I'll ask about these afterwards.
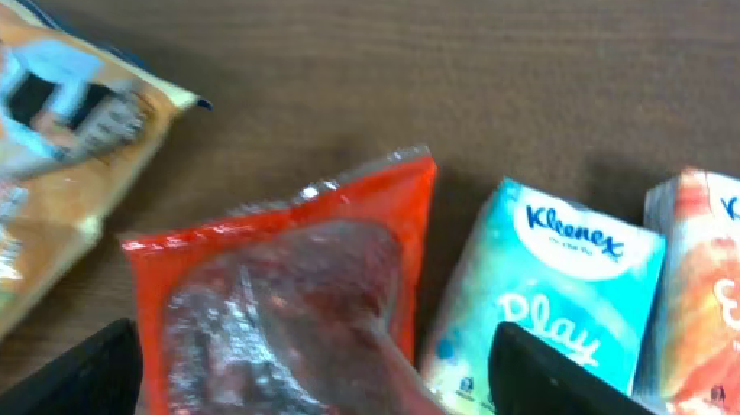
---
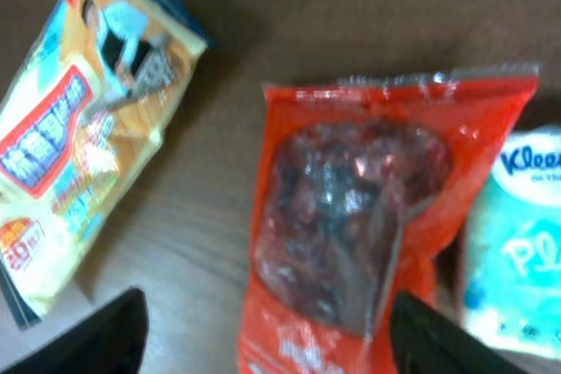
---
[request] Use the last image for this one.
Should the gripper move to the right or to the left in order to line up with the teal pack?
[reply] right
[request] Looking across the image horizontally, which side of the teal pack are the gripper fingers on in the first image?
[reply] left
